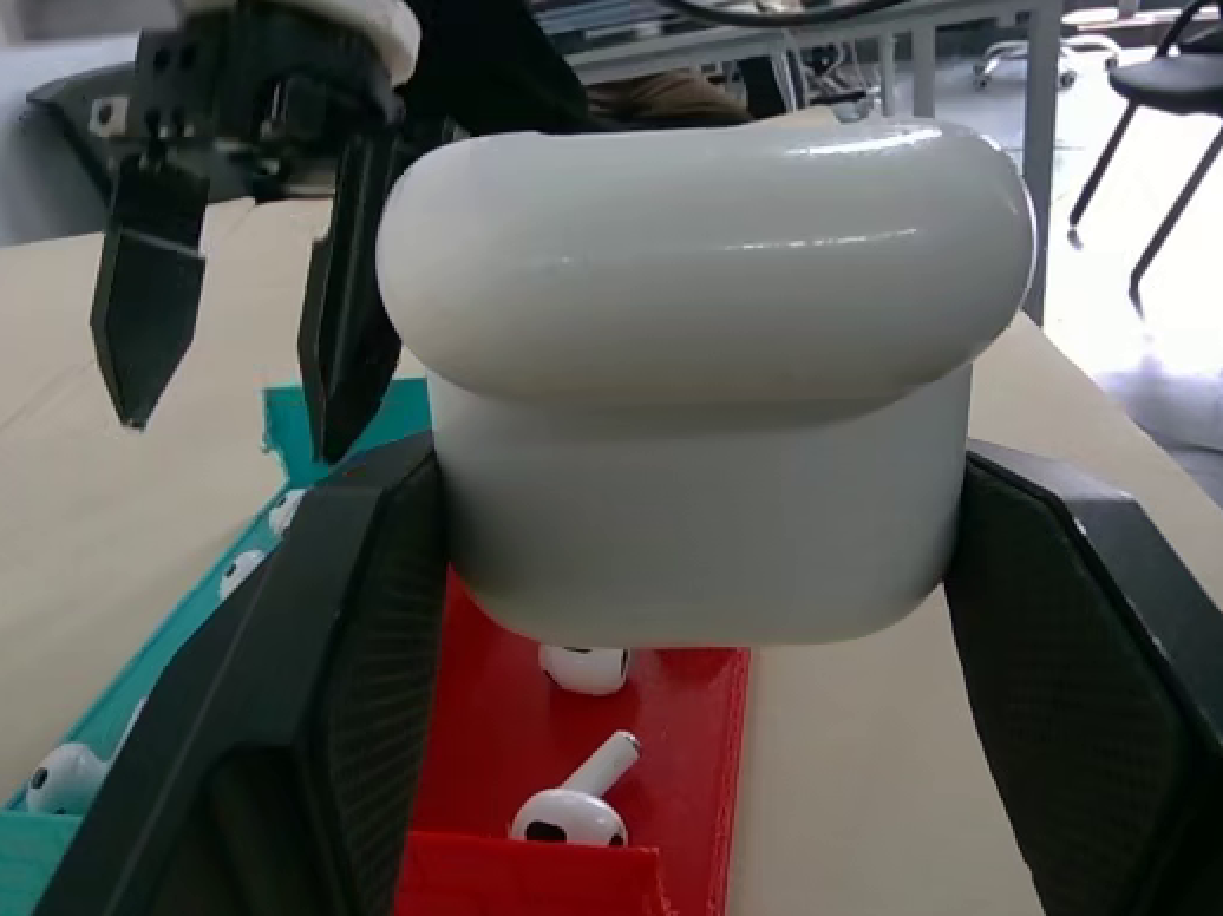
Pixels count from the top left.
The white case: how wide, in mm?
48 millimeters
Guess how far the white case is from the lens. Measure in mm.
75 millimeters
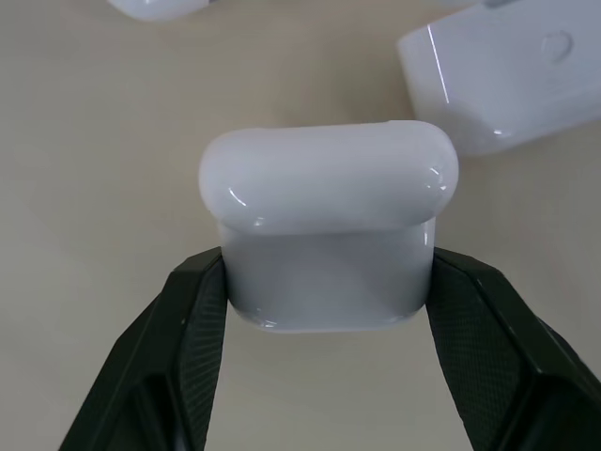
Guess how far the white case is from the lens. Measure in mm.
78 millimeters
